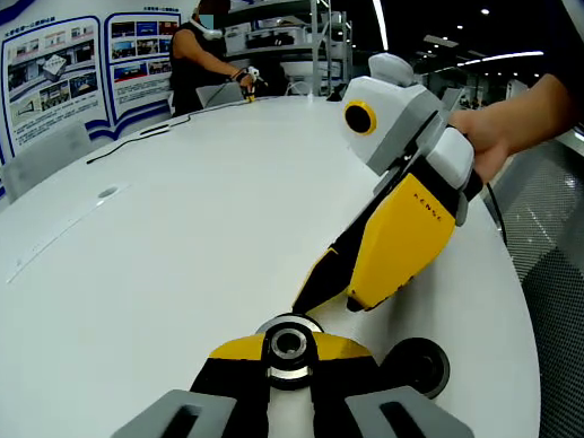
Point to a small metal wheel.
(288,356)
closest to cam between the spot at pixel (101,272) and the spot at pixel (160,194)?
spot at pixel (101,272)
Report the depth value at the spot at pixel (118,95). Give it in cm.
152.5
Give a pixel on a person, and its distance along the optical axis in cm.
(198,55), 106.8 centimetres
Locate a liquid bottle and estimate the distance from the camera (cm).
No liquid bottle visible
